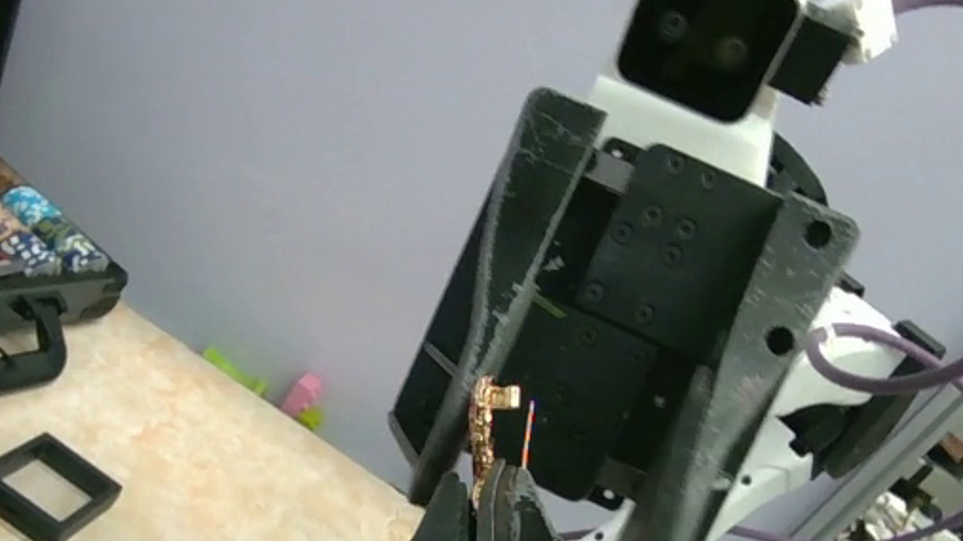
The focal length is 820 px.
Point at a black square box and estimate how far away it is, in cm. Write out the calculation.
Pixel: (46, 530)
Opposite edges: (0, 457), (88, 522)
Span in the image = sqrt((88 - 0)**2 + (522 - 457)**2) = 109 px
Actual span ~ 7.7 cm
Distance = focal length * actual span / span in the image = 820 * 7.7 / 109 = 57.9 cm
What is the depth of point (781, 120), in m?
0.739
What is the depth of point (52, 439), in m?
0.587
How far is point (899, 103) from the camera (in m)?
0.716
